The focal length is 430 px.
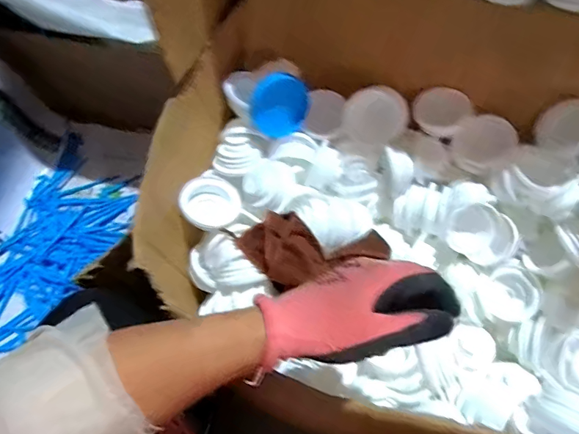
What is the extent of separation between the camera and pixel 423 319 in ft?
0.934

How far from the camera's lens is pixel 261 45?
0.578 metres

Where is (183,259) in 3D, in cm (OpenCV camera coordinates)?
(-13.7, 5.5, 55.9)

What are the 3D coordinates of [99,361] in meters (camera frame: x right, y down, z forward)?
(-0.127, 0.097, 0.293)

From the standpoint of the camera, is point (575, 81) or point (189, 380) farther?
point (575, 81)

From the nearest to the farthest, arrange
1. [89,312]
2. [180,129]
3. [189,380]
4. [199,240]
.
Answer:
1. [189,380]
2. [89,312]
3. [180,129]
4. [199,240]

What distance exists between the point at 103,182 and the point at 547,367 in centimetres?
82.2

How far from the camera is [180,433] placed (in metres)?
0.411

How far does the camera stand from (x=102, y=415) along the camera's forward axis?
0.281 metres

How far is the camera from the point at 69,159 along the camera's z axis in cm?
88.5

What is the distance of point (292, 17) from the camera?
57.6 cm

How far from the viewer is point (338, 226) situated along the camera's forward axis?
549 millimetres

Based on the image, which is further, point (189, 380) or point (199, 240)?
point (199, 240)

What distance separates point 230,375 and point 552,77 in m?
0.585

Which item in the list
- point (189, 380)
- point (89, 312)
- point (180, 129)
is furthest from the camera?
point (180, 129)

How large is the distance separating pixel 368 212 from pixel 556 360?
0.291 metres

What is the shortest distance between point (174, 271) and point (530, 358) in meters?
0.455

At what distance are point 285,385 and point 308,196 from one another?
0.803ft

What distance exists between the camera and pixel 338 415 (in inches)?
14.95

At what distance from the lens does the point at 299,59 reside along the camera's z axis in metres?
0.598

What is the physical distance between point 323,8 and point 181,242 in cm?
36.8

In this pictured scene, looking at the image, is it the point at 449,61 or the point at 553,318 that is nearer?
the point at 553,318

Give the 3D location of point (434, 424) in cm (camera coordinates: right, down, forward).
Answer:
(12.6, 18.0, 36.4)
